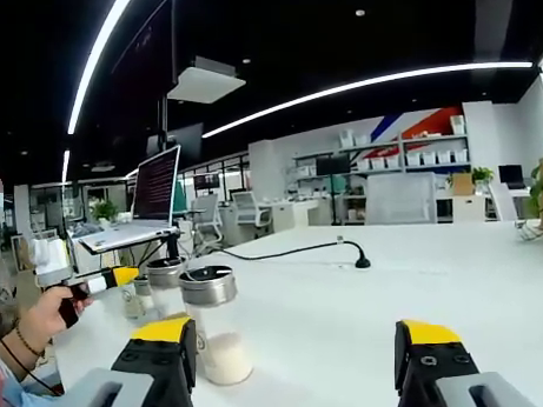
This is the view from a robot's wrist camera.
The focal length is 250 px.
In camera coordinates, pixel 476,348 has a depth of 16.6 centimeters.
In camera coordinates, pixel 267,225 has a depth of 396.4 centimeters.
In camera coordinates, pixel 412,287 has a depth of 37.5 centimeters.
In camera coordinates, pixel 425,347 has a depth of 7.0 centimeters.
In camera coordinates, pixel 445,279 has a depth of 36.7 centimeters.
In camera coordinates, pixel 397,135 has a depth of 452.5 centimeters.
